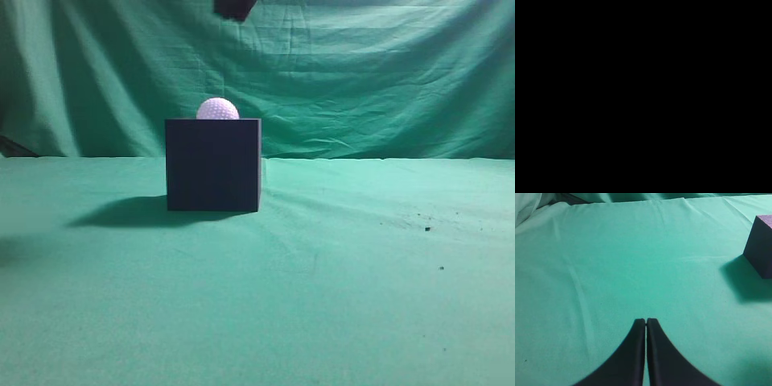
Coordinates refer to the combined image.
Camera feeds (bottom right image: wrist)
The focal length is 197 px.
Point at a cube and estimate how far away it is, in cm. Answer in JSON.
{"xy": [760, 247], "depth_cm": 32.7}
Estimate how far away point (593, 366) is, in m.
0.237
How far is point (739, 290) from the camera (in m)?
0.313
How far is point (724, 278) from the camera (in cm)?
33.5
